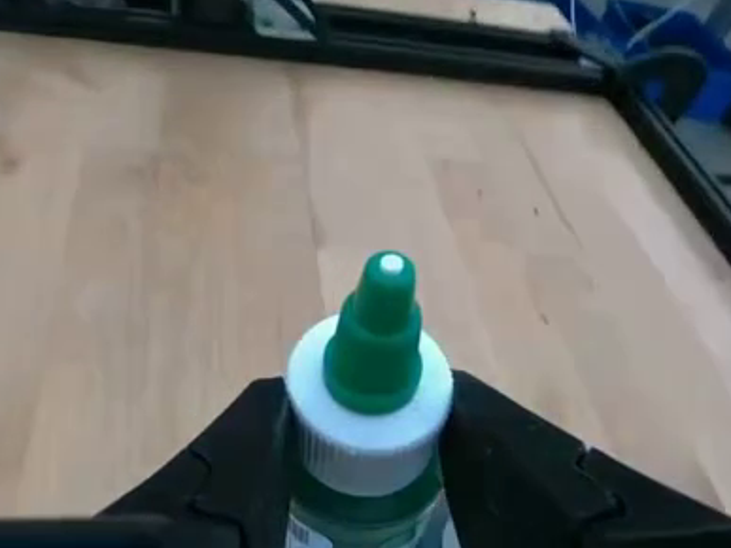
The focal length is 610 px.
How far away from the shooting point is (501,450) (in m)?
0.078

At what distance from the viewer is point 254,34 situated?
0.476 metres

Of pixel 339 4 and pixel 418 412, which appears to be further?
pixel 339 4

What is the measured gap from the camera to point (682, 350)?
15.22 inches

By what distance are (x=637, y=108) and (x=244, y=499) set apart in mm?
580

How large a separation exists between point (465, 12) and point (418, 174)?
0.871 feet

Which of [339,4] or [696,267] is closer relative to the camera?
[696,267]

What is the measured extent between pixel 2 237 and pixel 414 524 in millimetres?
297

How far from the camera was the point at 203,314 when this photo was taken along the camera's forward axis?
31.2 centimetres

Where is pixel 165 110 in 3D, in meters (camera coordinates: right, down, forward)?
(-0.140, -0.114, 0.417)

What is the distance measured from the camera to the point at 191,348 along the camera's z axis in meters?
0.297

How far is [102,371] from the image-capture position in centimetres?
27.6

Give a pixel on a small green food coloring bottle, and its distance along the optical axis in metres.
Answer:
[376,352], 0.087 metres

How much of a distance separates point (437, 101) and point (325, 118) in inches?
4.17

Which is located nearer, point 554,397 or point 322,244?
point 554,397

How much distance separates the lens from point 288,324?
12.71 inches

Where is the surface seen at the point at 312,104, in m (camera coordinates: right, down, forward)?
(-0.041, -0.127, 0.464)

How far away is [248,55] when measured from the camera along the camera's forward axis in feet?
1.596
